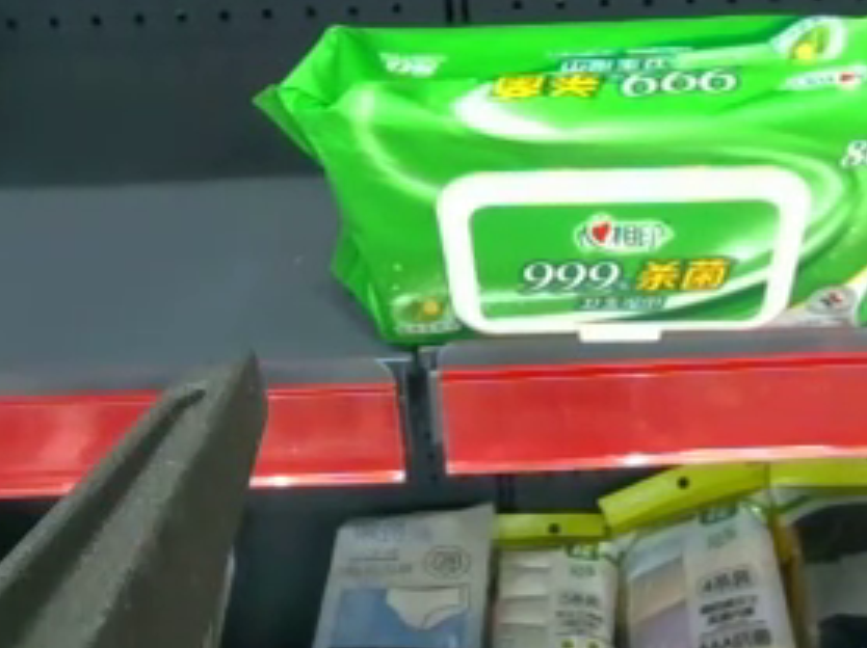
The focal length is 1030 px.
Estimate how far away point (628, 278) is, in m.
0.34
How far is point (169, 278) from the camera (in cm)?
42.3
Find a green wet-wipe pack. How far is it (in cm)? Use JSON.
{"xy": [619, 182], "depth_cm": 30.7}
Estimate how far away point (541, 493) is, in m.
0.83
